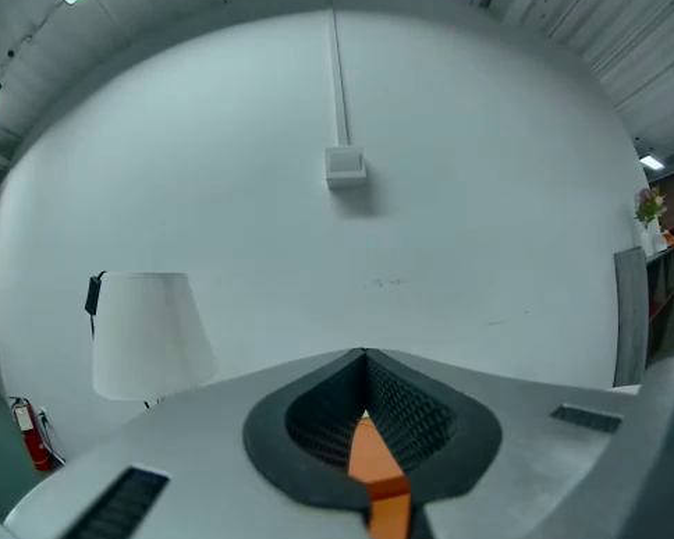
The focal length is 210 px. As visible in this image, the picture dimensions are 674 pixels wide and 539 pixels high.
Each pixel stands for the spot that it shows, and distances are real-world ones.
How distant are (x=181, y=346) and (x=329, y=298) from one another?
0.274 meters

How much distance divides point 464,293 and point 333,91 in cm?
63.5

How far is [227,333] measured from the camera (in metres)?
0.448

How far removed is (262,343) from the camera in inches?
17.43

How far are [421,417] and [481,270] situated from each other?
1.552 feet

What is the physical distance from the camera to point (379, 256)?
43.9 centimetres

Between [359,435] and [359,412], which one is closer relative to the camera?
[359,412]

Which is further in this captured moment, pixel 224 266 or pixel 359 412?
pixel 224 266

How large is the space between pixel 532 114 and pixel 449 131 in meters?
0.423

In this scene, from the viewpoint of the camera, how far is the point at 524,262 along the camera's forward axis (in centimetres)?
41.8

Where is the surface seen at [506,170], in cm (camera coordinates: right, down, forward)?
(46.7, -27.0, 43.2)

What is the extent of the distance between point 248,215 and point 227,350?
0.307 meters

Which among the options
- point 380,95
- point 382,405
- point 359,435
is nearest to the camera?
point 382,405

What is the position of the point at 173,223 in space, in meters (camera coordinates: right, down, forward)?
(-0.423, -0.107, 0.471)

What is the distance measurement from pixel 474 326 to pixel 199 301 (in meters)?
0.632

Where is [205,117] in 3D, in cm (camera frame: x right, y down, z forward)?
(-40.6, -43.3, 48.7)

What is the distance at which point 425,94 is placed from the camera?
17.96 inches

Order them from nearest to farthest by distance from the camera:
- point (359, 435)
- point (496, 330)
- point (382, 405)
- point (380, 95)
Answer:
point (382, 405)
point (359, 435)
point (496, 330)
point (380, 95)

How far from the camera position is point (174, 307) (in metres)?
0.275

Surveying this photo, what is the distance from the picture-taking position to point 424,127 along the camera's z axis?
45.0 cm

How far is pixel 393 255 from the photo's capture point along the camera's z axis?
0.438 metres

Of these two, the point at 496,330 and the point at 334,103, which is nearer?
the point at 496,330

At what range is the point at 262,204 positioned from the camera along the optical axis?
0.460 metres
